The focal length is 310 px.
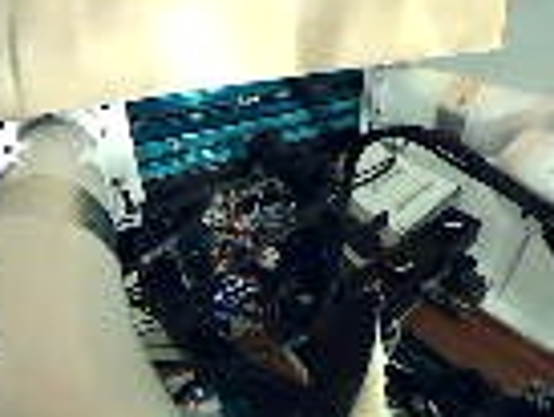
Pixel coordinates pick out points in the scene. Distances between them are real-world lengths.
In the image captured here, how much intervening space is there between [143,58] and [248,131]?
168 mm

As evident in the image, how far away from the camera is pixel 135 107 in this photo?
0.947 ft

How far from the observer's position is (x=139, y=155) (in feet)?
1.06

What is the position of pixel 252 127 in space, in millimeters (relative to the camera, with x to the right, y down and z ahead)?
(-31, -97, 374)

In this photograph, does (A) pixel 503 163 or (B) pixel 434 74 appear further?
(B) pixel 434 74

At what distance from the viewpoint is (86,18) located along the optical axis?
0.19 meters

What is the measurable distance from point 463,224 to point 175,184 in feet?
0.99

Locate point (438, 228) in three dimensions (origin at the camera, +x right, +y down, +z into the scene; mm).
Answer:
(120, 22, 221)

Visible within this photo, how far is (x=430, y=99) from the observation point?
35.0 centimetres

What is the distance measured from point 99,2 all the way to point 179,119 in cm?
15.1

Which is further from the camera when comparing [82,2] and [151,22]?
[151,22]

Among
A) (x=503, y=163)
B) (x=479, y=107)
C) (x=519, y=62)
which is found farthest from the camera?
(x=519, y=62)

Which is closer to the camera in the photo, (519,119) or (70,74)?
(70,74)

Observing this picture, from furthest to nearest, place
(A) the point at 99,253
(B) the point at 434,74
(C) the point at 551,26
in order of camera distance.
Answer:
(C) the point at 551,26 > (B) the point at 434,74 > (A) the point at 99,253

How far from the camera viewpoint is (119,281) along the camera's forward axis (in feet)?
0.57

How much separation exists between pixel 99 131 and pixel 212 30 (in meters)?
0.15

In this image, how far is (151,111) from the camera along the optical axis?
0.30 m

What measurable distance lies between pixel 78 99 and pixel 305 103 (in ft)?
0.89

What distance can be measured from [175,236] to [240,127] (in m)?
0.17

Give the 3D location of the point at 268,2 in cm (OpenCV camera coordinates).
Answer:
(-1.4, -18.9, 24.4)

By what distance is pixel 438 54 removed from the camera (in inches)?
16.10

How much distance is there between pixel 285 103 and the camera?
377mm

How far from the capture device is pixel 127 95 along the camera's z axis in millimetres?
241
